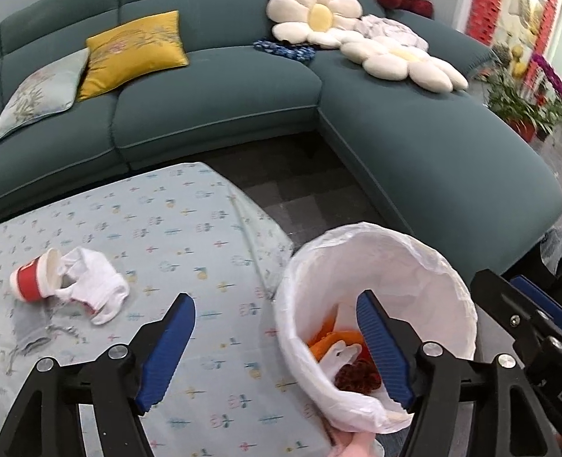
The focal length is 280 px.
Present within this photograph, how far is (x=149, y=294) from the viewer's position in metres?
0.312

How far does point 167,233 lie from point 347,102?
65.3 cm

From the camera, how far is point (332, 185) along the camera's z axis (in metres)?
1.075

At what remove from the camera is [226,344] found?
0.929ft

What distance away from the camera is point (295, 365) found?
245mm

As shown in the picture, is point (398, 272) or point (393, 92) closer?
point (398, 272)

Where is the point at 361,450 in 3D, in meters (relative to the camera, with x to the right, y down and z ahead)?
(0.085, 0.230, 0.211)

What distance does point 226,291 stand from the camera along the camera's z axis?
1.059ft

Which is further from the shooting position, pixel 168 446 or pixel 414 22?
pixel 414 22

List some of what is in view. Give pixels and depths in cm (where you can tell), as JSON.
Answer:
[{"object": "red paper cup", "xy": [34, 275]}, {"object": "white sock", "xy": [97, 284], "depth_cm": 28.8}, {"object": "grey cloth", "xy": [31, 327]}, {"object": "dark red scrunchie", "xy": [357, 377], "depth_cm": 38.3}, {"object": "teal corner sofa", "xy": [228, 108], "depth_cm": 77.3}, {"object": "white glove", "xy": [339, 354], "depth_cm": 42.4}]

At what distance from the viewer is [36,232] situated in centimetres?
35.4

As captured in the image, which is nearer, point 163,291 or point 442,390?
point 442,390

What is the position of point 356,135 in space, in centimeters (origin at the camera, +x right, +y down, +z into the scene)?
(20.7, -25.1, 71.0)

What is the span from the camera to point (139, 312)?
0.971ft

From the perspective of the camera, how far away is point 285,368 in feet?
0.887

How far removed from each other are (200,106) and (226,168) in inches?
14.79

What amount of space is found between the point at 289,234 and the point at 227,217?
53.8 centimetres

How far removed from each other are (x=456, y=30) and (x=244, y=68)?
4.011ft
